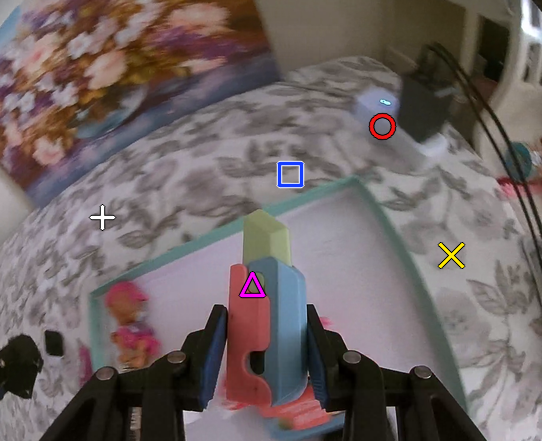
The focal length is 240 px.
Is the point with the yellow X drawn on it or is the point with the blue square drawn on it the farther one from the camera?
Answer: The point with the blue square drawn on it
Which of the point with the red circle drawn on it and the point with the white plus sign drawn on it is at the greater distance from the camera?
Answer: The point with the white plus sign drawn on it
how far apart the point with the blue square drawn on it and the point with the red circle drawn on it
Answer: 0.118 metres
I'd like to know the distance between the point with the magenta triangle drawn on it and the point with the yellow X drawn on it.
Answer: 0.180 metres
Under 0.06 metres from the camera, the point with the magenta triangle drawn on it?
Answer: No
